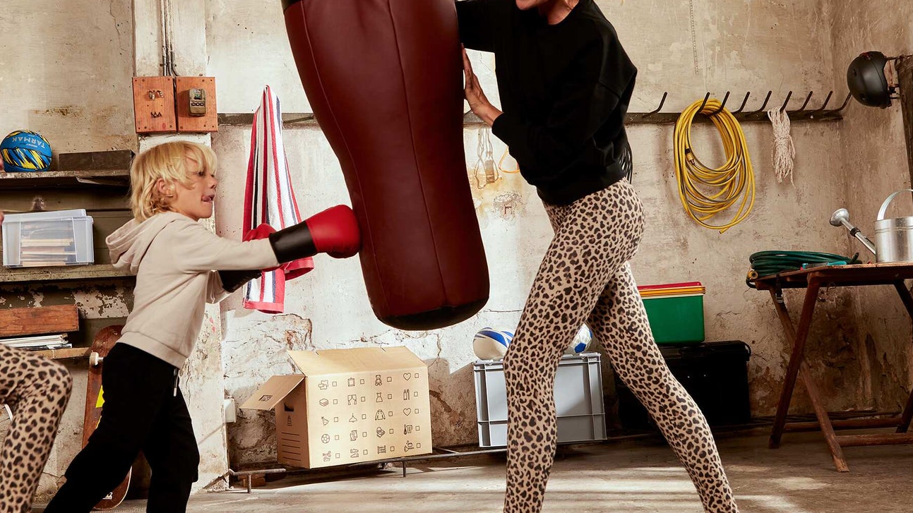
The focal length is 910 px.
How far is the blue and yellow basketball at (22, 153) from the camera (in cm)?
437.1
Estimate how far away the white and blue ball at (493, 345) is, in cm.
471.1
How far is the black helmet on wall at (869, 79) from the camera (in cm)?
490.6
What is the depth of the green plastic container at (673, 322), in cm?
499.2
